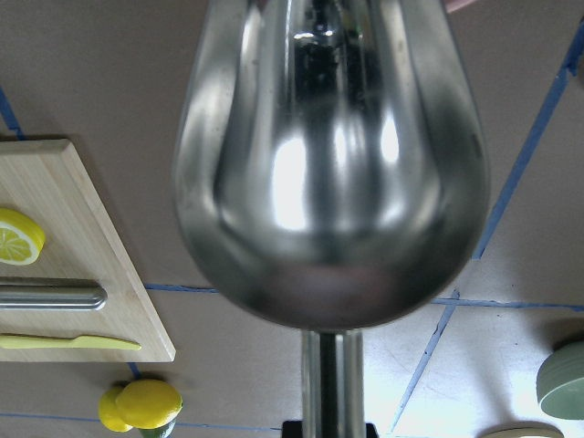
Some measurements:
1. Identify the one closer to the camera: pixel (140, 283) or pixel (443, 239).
pixel (443, 239)
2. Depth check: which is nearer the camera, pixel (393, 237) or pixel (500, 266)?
pixel (393, 237)
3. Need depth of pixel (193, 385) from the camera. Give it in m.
0.631
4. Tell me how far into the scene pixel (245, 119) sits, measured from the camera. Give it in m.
0.103
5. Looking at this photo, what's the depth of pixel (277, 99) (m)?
0.099
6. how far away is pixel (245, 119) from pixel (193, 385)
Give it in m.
0.611
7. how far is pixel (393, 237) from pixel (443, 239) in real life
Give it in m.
0.017
